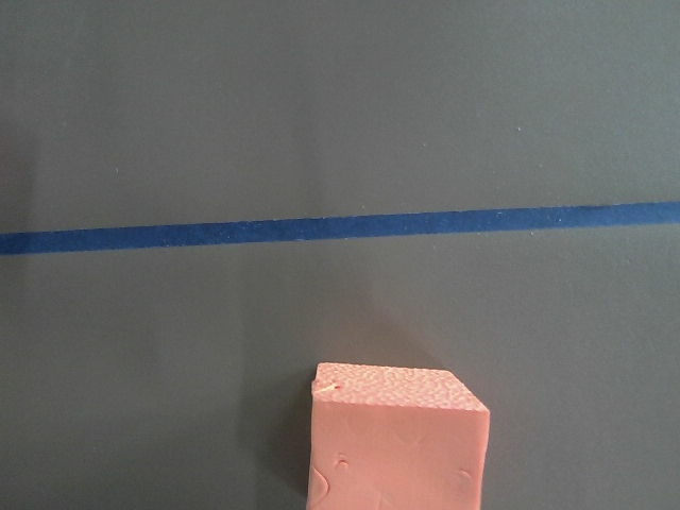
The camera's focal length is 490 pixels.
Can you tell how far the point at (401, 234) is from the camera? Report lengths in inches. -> 8.7 inches
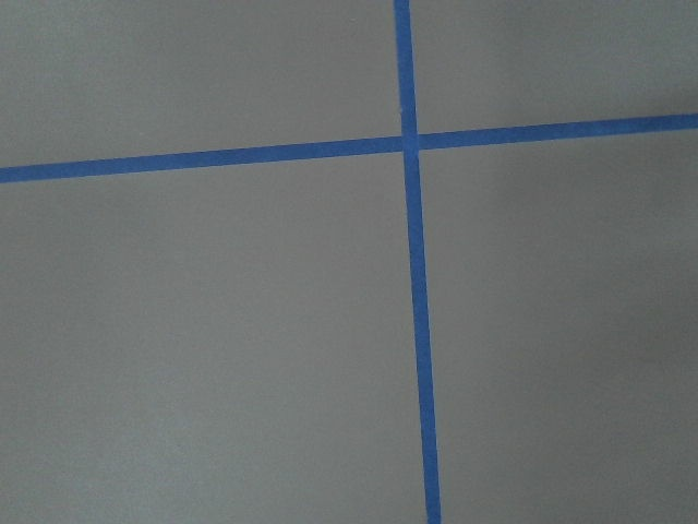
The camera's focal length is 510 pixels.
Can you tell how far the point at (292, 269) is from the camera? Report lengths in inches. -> 13.1 inches
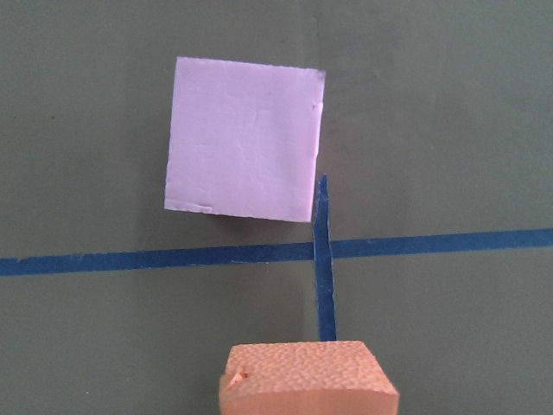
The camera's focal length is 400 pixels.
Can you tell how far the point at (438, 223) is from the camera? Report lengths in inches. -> 8.7 inches
